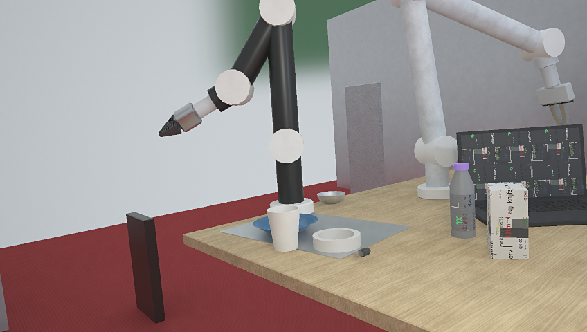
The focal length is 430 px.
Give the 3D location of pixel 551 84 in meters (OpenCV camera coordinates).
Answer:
(0.864, -0.275, 1.438)

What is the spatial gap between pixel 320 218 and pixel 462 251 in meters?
0.420

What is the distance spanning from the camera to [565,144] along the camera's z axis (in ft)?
3.701

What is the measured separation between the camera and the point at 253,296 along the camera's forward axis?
2.725 metres

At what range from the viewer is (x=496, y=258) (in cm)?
76.3

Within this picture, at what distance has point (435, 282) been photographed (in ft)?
2.231

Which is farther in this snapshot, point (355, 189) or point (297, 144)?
point (355, 189)

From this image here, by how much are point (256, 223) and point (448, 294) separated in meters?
0.539

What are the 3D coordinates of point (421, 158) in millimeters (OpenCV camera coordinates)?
(396, -23, 1331)

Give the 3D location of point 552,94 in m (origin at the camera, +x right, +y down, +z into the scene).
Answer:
(0.877, -0.243, 1.456)

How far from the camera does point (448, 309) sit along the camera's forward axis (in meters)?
0.586

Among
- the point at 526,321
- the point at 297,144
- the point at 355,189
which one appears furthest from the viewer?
the point at 355,189

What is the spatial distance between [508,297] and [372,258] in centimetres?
25.7

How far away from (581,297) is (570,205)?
0.548m

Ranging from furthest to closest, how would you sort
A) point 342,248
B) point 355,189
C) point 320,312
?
point 355,189
point 320,312
point 342,248

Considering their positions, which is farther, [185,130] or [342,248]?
[185,130]

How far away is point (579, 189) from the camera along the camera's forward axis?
1124 millimetres

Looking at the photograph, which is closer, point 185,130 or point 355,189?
point 185,130

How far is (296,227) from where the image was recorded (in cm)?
88.8

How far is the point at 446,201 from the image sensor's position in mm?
1255

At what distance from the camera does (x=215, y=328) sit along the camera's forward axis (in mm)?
2330

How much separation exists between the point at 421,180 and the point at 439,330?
118.2cm

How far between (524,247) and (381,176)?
1955 mm
